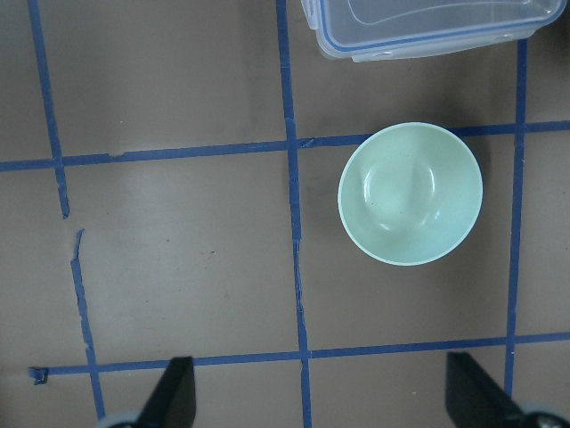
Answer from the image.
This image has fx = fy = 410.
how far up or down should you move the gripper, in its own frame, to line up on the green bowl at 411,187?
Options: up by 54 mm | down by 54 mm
up by 54 mm
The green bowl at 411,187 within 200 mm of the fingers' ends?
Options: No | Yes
No
